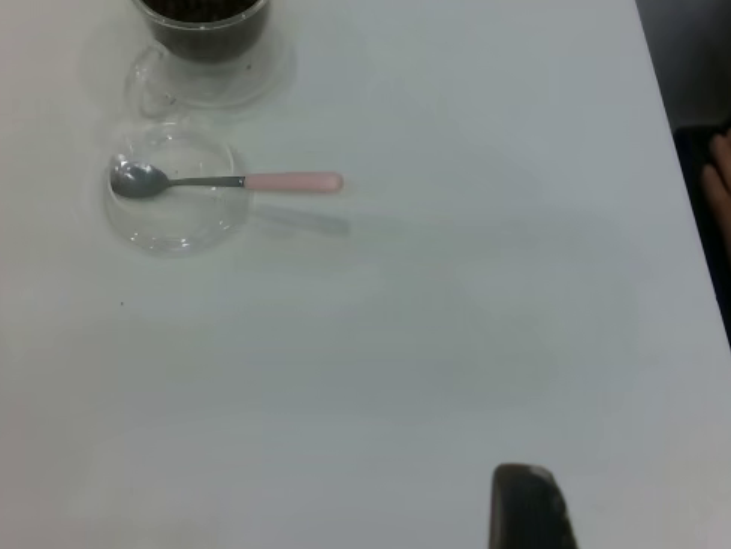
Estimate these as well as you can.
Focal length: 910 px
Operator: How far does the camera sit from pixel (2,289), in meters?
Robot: About 0.500 meters from the camera.
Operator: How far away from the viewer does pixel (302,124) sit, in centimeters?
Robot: Estimated at 57.0 centimeters.
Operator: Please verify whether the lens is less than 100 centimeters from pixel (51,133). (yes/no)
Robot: Yes
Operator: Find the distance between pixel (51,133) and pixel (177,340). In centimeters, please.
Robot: Roughly 16.0 centimeters.
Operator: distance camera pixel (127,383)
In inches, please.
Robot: Looks like 19.0 inches.
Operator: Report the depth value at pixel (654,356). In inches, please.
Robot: I'd say 20.0 inches.
